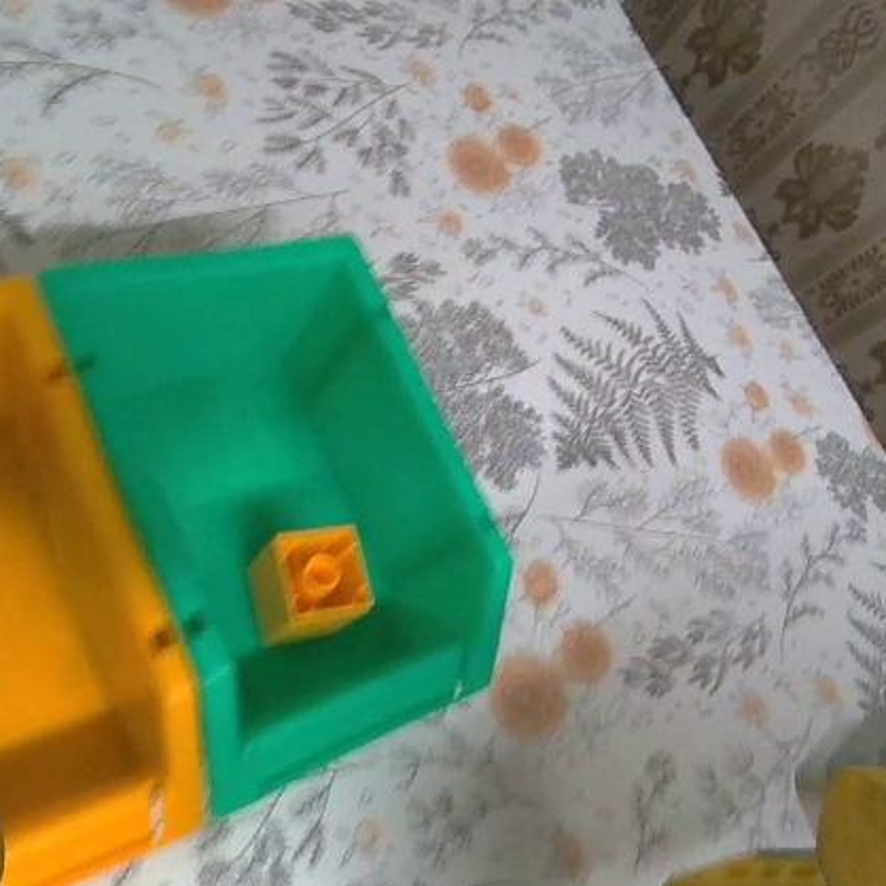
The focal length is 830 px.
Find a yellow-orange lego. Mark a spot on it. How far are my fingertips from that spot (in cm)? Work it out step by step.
Where the fingertips would meet: at (408, 812), depth: about 9.4 cm
Yellow-orange lego: at (312, 588), depth: about 30.0 cm
Forward = object depth - fingertip depth = 30.0 - 9.4 = 20.6 cm
Right of the fingertips: about -3.1 cm
Down from the fingertips: about -0.6 cm
Total distance = sqrt(forward^2 + right^2 + down^2) = sqrt(20.6^2 + (-3.1)^2 + (-0.6)^2) = 20.8 cm
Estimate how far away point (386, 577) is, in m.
0.35
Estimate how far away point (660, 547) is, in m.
0.43
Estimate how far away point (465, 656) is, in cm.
31.4
